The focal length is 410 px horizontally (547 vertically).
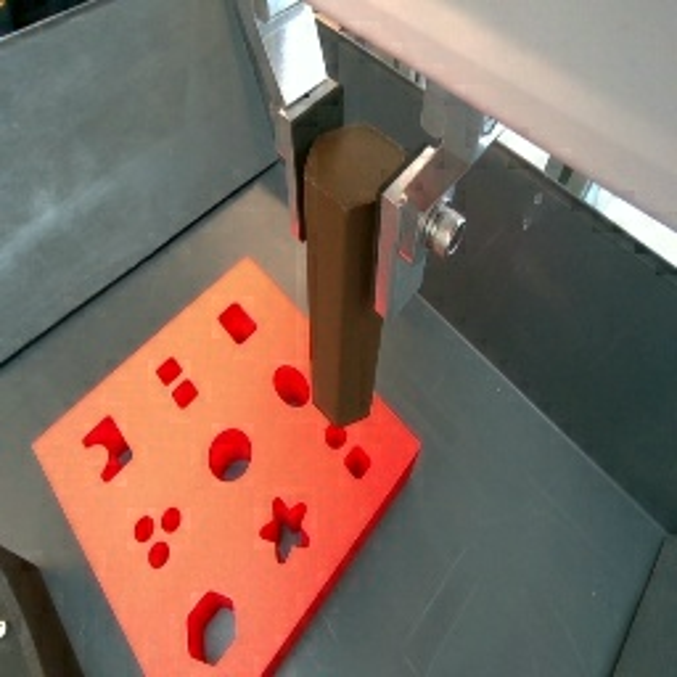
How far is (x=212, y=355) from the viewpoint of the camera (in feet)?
1.239

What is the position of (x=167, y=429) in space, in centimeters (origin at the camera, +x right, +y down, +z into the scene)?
(-13.7, 5.8, 34.5)

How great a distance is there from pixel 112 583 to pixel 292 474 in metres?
0.140

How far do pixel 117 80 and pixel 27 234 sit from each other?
15.9 centimetres

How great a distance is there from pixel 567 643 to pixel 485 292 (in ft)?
0.766

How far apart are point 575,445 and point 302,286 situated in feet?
1.010

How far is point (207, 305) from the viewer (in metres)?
0.402

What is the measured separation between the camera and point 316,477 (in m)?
0.331

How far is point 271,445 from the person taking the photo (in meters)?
0.341

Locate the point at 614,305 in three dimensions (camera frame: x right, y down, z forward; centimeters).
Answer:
(21.8, -1.9, 31.4)

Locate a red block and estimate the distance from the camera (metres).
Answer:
[157,517], 0.314 metres

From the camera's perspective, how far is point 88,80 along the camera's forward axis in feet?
1.447

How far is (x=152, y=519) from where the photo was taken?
1.035ft

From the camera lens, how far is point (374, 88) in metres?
0.404

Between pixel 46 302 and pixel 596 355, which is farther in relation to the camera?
pixel 46 302

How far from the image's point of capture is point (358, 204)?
0.395 ft

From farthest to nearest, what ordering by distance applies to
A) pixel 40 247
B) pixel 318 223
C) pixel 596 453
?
pixel 40 247
pixel 596 453
pixel 318 223

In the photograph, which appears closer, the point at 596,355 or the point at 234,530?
the point at 234,530
